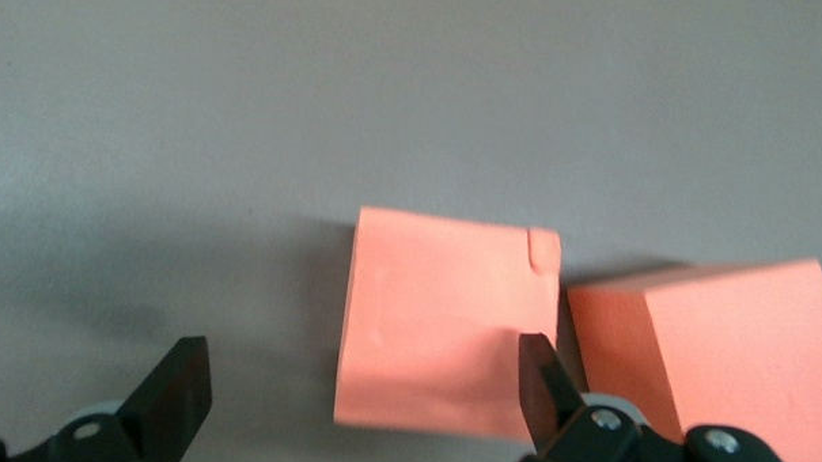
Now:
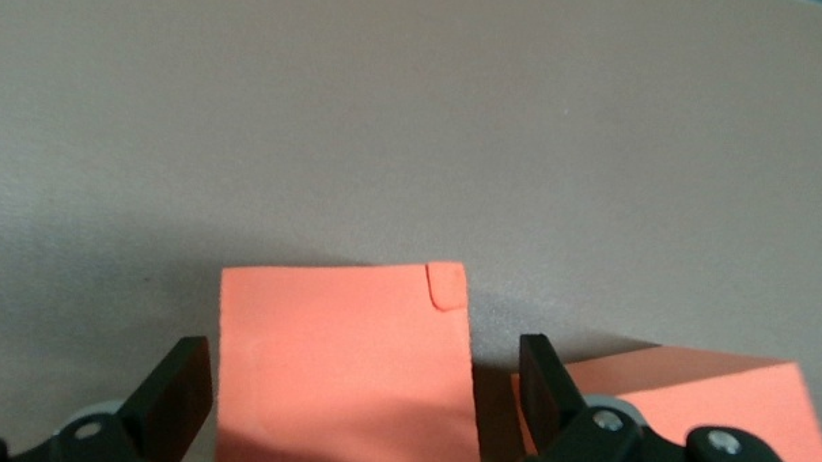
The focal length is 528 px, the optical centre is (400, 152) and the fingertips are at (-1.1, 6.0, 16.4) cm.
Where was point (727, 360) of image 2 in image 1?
[752, 267]
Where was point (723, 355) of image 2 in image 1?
[749, 264]
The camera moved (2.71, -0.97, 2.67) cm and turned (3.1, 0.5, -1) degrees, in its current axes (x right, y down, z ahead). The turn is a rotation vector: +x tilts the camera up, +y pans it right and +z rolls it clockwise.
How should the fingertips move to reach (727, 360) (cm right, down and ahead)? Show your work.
In image 1: (752, 267)
Lens distortion: small
With the camera's turn undone = (752, 267) rotated by (-3.1, -0.5, 1) degrees = (748, 303)
Disparity in y = 303 - 360 = -57 px
Pixels from centre = 303 - 152 = 151 px
Depth = (focal length * move down - pixels from centre * move ahead) / disparity = (528 * (-0.97) - 151 * 2.67) / (-57) = (-512.16 - 403.17) / (-57) = -915.33 / (-57) = 16.1 cm
Right of the camera = (x - centre x) * depth / focal length = (727 - 400) * 16.1 / 528 = 10.0 cm
Down from the camera = (y - centre y) * depth / focal length = (360 - 152) * 16.1 / 528 = 6.3 cm
Offset = (right, down, depth) - fingertips = (10.0, 6.3, 16.1) - (-1.1, 6.0, 16.4) = (11.1, 0.3, -0.3) cm
Is that point where the fingertips would close? no
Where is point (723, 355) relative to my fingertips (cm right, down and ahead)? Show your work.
In image 1: (749, 264)
Lens distortion: small
With the camera's turn undone = (749, 264) rotated by (-3.1, -0.5, 1) degrees = (745, 300)
Disparity in y = 300 - 355 = -55 px
Pixels from centre = 300 - 152 = 148 px
Depth = (focal length * move down - pixels from centre * move ahead) / disparity = (528 * (-0.97) - 148 * 2.67) / (-55) = (-512.16 - 395.16) / (-55) = -907.32 / (-55) = 16.5 cm
Right of the camera: about 10.3 cm
Down from the camera: about 6.4 cm
Offset = (right, down, depth) - fingertips = (10.3, 6.4, 16.5) - (-1.1, 6.0, 16.4) = (11.4, 0.4, 0.1) cm
Is that point where the fingertips would close? no
